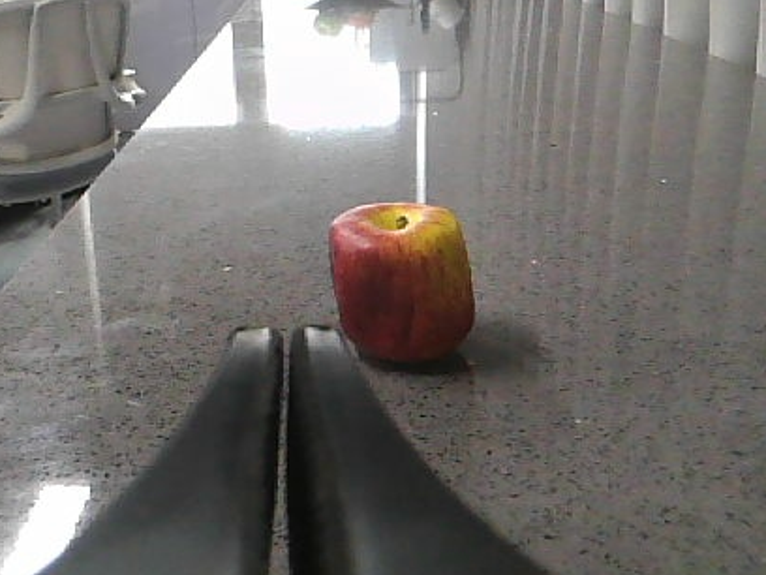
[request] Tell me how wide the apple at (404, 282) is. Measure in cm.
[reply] That'd be about 6.0 centimeters.
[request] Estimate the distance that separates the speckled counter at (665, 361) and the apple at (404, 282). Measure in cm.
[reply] About 12.6 centimeters.
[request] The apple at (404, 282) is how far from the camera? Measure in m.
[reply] Depth: 0.402 meters.
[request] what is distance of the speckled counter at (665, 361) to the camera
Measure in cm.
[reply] Maybe 41.8 centimeters.
